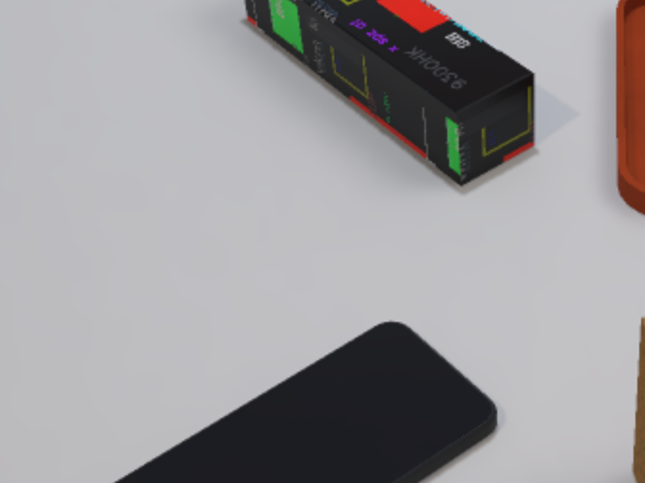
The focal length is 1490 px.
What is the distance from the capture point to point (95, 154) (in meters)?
0.714

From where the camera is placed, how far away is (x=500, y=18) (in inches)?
30.09

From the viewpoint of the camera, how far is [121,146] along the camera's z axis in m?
0.716

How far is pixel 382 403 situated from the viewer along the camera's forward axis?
569 millimetres

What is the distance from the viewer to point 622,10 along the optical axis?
2.416ft

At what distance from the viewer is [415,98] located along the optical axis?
2.185 ft

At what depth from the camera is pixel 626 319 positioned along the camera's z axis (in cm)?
59.9

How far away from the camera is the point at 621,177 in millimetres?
647
